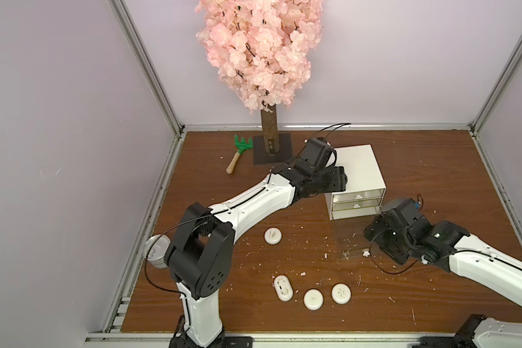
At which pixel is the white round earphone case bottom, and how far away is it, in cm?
(313, 299), 81.2 cm
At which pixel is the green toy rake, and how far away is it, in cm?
(241, 145), 118.6 cm
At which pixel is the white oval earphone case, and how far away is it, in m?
(284, 287), 0.830 m
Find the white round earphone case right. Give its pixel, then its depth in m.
(341, 291), 0.820 m
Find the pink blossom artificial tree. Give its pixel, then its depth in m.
(260, 27), 0.666 m
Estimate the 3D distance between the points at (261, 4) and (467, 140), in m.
0.937
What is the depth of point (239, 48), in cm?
72.6
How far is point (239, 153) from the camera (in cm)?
114.8
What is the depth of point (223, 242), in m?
0.473
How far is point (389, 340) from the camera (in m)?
0.781
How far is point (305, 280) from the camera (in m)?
0.860
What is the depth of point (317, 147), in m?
0.698
